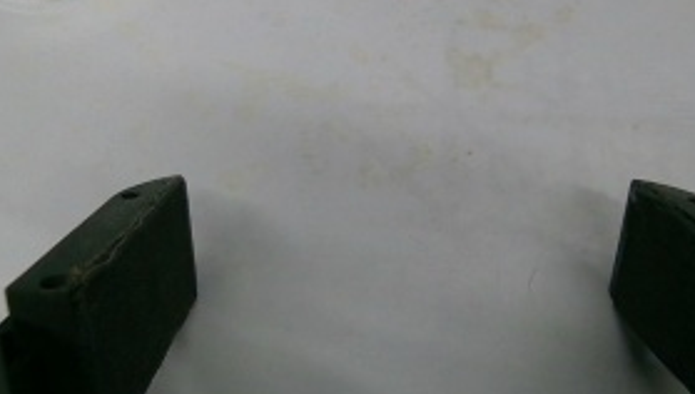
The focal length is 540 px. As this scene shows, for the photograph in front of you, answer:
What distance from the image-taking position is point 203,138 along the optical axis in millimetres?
118

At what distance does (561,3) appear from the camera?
5.33 inches

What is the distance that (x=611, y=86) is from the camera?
0.406 ft

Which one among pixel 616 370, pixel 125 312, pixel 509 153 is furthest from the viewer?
pixel 509 153

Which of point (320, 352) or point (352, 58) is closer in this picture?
point (320, 352)

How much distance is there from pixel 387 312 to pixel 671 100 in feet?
0.27

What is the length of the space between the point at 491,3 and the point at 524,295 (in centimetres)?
7.5

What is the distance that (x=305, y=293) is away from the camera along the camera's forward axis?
0.10 m

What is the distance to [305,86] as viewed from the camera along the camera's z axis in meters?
0.12

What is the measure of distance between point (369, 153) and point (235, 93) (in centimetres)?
3.4

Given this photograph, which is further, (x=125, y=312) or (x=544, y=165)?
(x=544, y=165)

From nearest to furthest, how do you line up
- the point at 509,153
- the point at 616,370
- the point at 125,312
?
the point at 125,312, the point at 616,370, the point at 509,153

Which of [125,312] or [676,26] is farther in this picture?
[676,26]

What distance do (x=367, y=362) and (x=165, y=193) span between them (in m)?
0.05

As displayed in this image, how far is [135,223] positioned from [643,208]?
7.4 centimetres

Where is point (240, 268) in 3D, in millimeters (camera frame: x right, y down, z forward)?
(-21, 14, 105)

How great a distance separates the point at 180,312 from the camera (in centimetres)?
9.4

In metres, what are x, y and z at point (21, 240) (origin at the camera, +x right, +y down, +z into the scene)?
(-0.064, 0.009, 0.107)

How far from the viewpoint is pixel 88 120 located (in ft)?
0.39

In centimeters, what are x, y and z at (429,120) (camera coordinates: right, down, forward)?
(1.8, -1.7, 12.0)

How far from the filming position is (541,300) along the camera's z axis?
0.333 feet

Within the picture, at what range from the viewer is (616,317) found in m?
0.10
